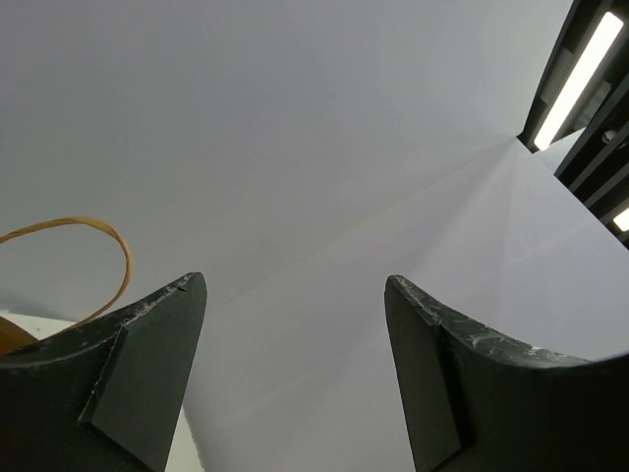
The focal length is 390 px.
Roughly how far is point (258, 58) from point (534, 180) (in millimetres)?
699

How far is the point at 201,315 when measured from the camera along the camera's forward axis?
0.148 meters

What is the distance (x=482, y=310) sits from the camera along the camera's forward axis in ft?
2.588

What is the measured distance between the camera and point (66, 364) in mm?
66

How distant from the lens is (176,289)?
12.2 centimetres

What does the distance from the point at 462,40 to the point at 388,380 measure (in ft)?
2.084

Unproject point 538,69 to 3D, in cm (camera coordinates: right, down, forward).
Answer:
(44.1, -32.6, 72.9)

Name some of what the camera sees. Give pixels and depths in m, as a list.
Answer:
- tan handle [102,225]: 0.526 m

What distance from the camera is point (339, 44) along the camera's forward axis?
1.562 feet

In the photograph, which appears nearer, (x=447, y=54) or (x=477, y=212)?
(x=447, y=54)

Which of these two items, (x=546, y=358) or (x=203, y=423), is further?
(x=203, y=423)

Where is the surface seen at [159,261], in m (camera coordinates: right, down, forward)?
(-0.254, 0.037, 0.663)

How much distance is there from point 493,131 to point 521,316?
0.401 metres

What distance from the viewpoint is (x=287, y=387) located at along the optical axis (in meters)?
0.848

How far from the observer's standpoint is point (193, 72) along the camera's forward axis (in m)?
0.410

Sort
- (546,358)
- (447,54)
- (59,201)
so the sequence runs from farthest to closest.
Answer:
(447,54)
(59,201)
(546,358)

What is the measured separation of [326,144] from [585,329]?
597 millimetres

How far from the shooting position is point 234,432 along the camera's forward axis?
0.841 metres
